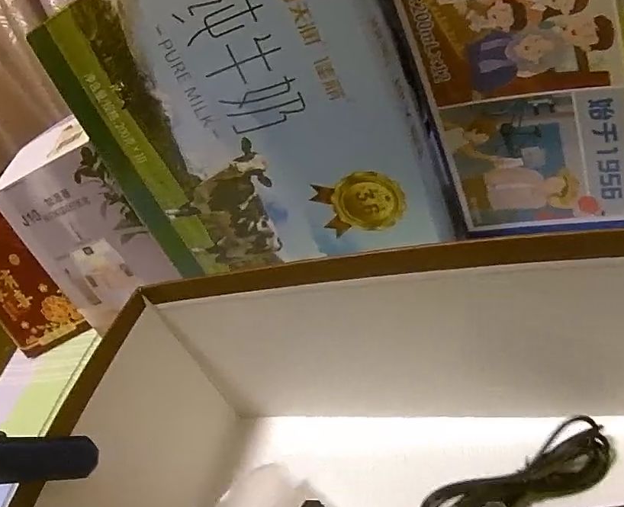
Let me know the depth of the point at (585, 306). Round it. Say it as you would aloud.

Twenty-one centimetres

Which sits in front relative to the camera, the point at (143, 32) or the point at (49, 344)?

The point at (143, 32)

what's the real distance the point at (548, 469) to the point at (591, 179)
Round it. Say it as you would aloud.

Twenty centimetres

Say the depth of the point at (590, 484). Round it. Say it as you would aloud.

Twenty-three centimetres

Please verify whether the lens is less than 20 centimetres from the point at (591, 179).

Nope

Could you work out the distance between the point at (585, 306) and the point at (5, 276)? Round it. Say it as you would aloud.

Fifty-one centimetres

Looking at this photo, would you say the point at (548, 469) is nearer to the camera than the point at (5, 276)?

Yep

